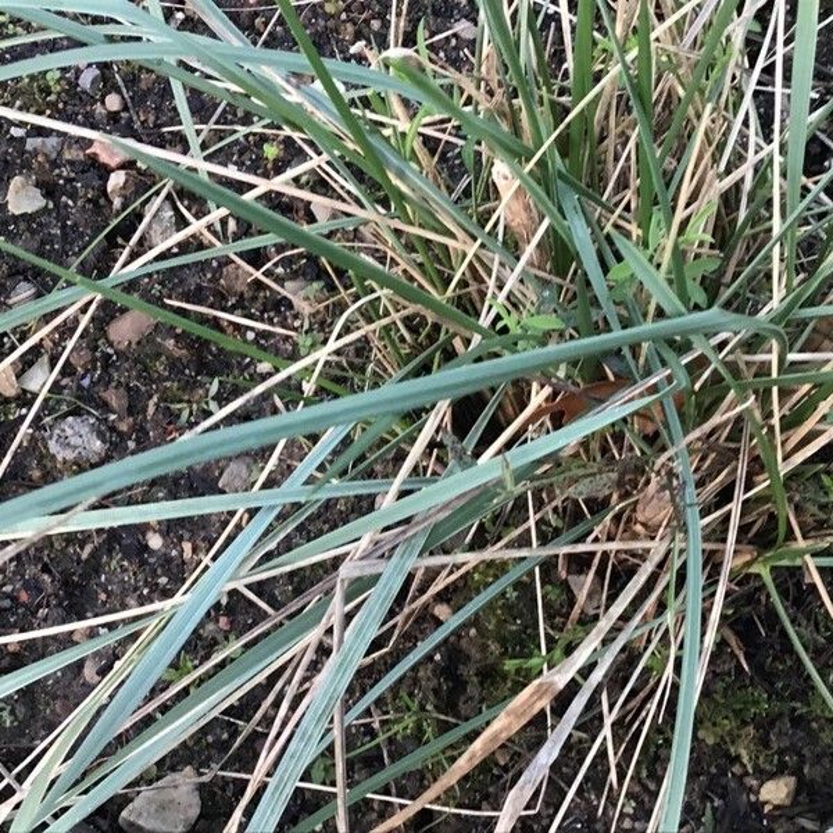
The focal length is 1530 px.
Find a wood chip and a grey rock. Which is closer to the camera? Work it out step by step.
Wood chip: at (518, 211), depth: about 46.8 cm
Grey rock: at (78, 440), depth: about 55.0 cm
Depths: 46.8 < 55.0
Closer to the camera: wood chip
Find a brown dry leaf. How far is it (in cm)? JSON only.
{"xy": [596, 399], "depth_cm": 44.5}
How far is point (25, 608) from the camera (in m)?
0.534
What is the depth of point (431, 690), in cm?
50.3
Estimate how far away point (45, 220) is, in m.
0.578
